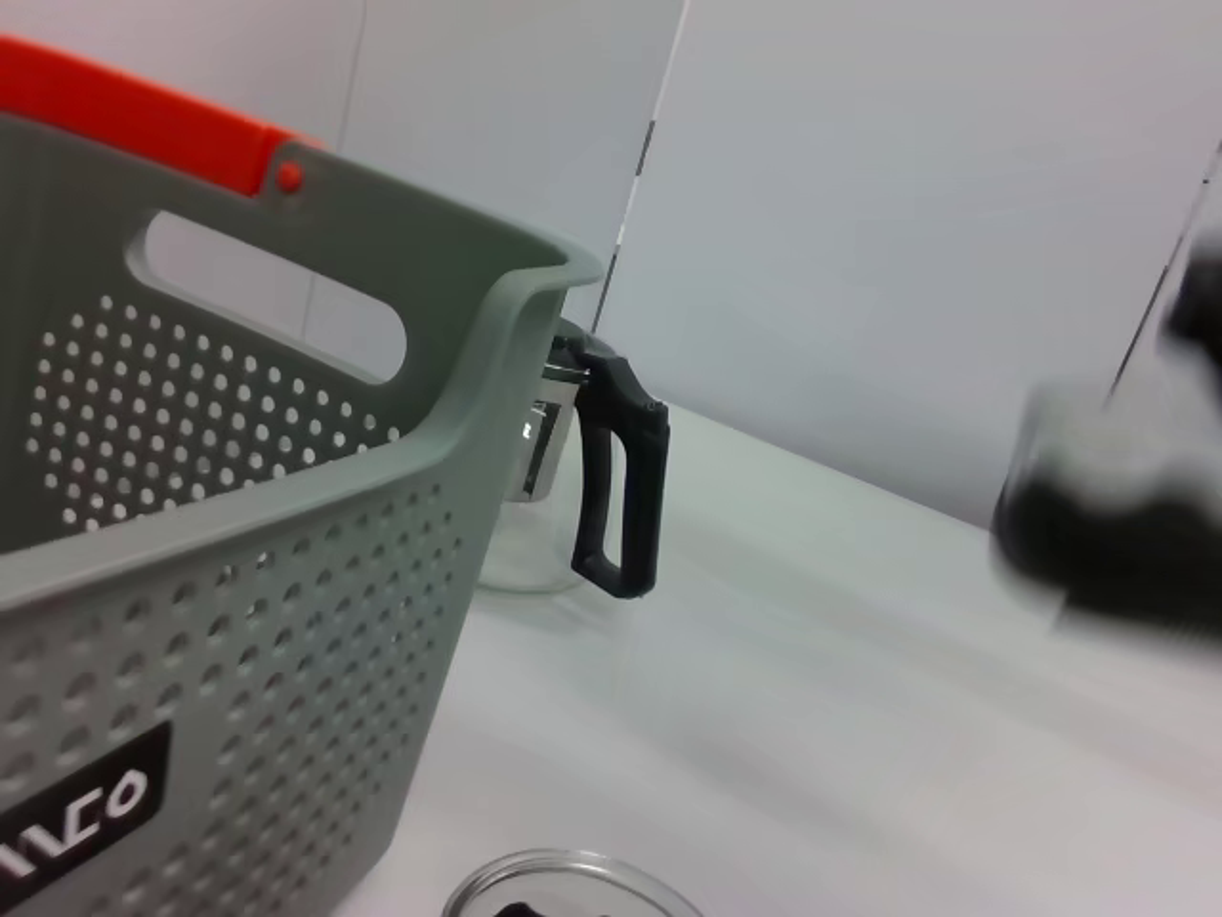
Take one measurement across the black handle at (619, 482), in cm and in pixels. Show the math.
Actual size ~ 11.0 cm
Opposite edges: (619, 597), (621, 358)
Size in the image = sqrt((621 - 619)**2 + (597 - 358)**2) = 239 px
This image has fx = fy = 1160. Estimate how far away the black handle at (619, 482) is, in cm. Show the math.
Depth = focal length * actual size / size in the image = 1160 * 11.0 / 239 = 53.4 cm
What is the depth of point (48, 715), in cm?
18.2
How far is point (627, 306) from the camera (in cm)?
94.7
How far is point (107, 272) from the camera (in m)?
0.40
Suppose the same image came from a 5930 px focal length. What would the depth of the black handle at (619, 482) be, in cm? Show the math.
Depth = focal length * actual size / size in the image = 5930 * 11.0 / 239 = 272.9 cm
